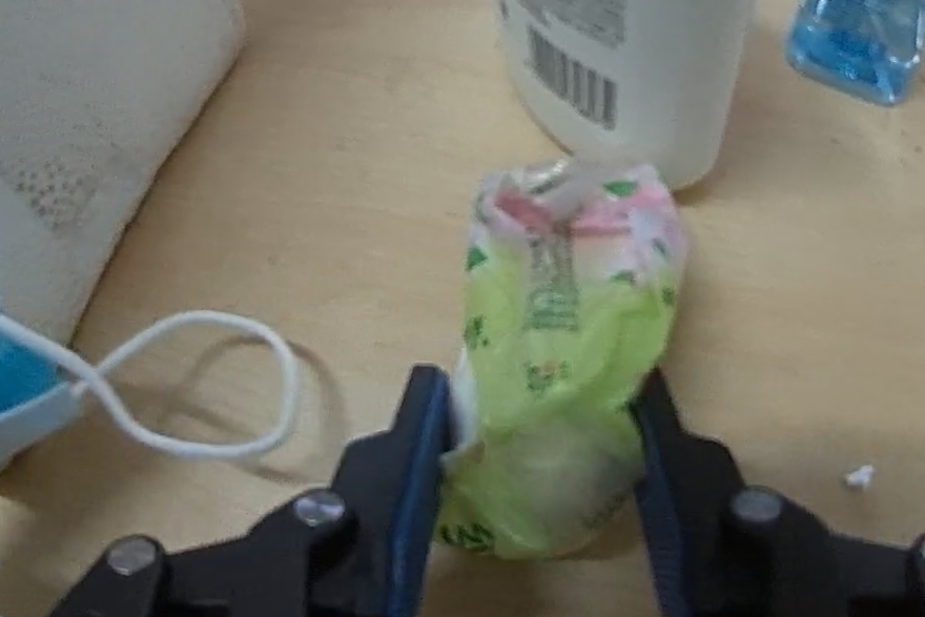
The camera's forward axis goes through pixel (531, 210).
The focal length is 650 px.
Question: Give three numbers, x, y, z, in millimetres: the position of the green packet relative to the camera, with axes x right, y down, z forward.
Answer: (5, 20, 101)

